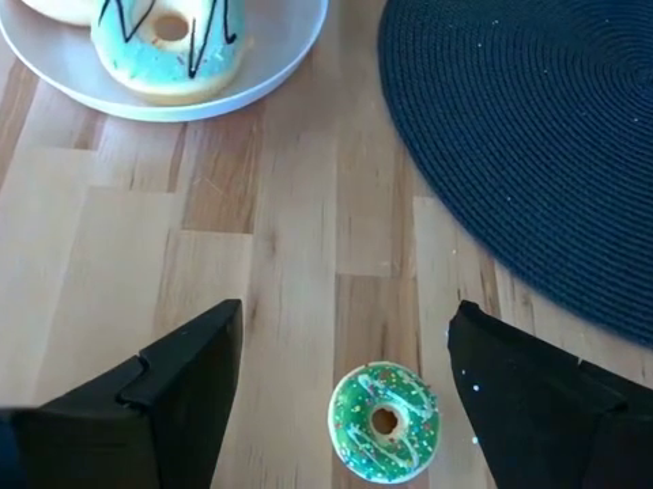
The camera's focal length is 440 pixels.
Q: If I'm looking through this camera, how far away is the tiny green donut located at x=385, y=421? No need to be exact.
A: The tiny green donut located at x=385, y=421 sits about 20cm away.
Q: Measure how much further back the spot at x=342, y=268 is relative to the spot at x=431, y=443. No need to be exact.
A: Estimated 4cm.
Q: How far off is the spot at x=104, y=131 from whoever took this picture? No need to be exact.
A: 25cm.
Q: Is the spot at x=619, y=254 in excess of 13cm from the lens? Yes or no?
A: yes
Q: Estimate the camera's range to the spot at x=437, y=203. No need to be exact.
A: Depth: 26cm.
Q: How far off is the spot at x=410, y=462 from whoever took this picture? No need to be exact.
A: Looks like 19cm.
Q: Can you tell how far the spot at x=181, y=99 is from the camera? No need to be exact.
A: Roughly 24cm.
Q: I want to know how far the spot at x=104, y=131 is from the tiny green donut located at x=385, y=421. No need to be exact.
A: roughly 22cm
